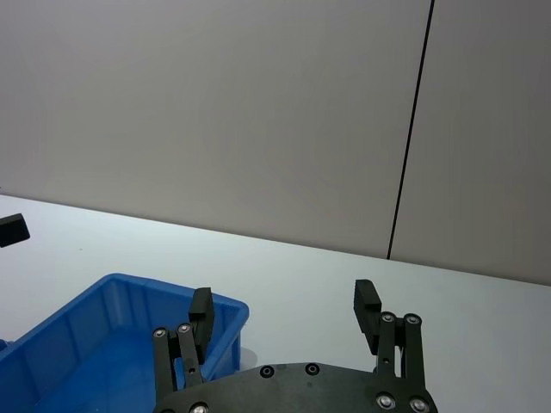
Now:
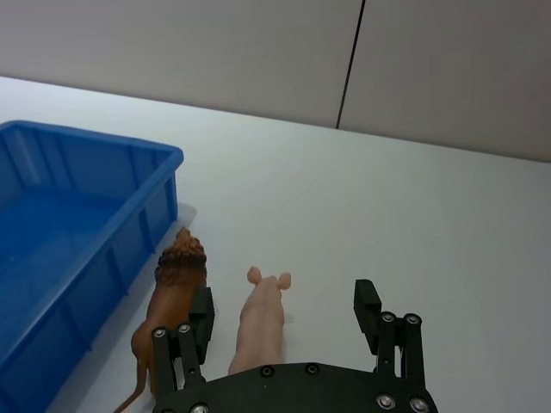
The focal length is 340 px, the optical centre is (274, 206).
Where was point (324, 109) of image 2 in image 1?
[375, 243]
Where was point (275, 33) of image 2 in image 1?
[328, 180]
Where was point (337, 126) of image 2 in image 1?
[388, 257]
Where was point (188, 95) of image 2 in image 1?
[249, 228]
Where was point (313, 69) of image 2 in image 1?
[363, 208]
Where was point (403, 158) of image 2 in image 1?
[459, 295]
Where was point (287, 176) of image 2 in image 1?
[342, 317]
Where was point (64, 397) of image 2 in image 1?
out of view
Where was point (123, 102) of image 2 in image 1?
[193, 235]
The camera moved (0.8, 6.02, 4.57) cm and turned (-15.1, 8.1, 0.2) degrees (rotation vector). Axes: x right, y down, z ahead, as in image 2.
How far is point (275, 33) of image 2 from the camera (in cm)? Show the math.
Same point in image 1: (328, 180)
Lens distortion: small
With the camera's turn undone = (328, 180) rotated by (15.1, -8.1, -0.2) degrees = (281, 86)
Parallax in y = 86 - 33 = 53 px
Pixels from centre = 86 - 206 = -120 px
Depth = (focal length * move down - pixels from centre * move ahead) / parallax = (340 * 6.02 - (-120) * 4.57) / 53 = (2046.8 - (-548.4)) / 53 = 2595.2 / 53 = 49.0 cm
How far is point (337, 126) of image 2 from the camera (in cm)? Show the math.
Same point in image 1: (388, 257)
Lens distortion: small
With the camera's turn undone = (388, 257) rotated by (15.1, -8.1, -0.2) degrees = (336, 166)
Parallax in y = 166 - 126 = 40 px
Pixels from centre = 166 - 206 = -40 px
Depth = (focal length * move down - pixels from centre * move ahead) / parallax = (340 * 6.02 - (-40) * 4.57) / 40 = (2046.8 - (-182.8)) / 40 = 2229.6 / 40 = 55.7 cm
